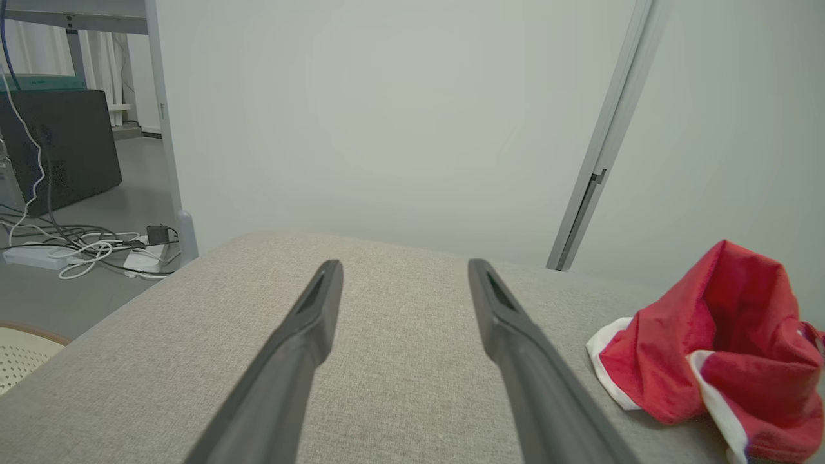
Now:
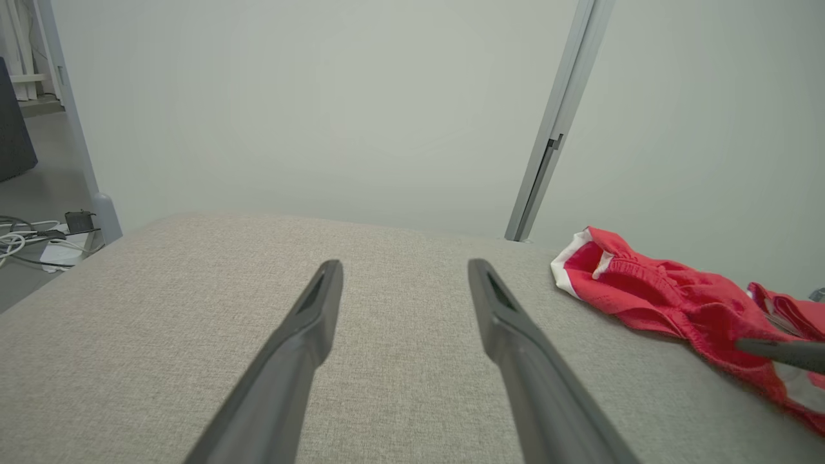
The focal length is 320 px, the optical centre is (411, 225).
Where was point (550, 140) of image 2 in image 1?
[594, 175]
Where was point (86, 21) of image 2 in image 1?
[186, 66]
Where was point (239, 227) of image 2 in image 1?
[309, 245]
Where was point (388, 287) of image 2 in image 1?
[440, 304]
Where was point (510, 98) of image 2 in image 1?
[554, 134]
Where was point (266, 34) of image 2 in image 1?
[335, 79]
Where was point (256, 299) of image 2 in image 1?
hidden
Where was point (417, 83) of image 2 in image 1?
[465, 121]
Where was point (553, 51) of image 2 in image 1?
[596, 91]
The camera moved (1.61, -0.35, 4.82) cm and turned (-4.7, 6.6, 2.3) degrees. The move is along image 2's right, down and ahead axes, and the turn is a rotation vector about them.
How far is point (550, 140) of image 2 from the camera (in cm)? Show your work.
Match in image 1: (594, 175)
Lens distortion: small
With the camera's turn undone = (594, 175) rotated by (4.7, -6.6, -2.3) degrees = (548, 145)
Shift in y = 145 − 140 = 5 px, too small to triangulate
Depth ≈ 70.3 cm
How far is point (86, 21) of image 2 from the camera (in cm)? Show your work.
Match in image 1: (186, 66)
Lens distortion: too large to triangulate
Depth ≈ 53.9 cm
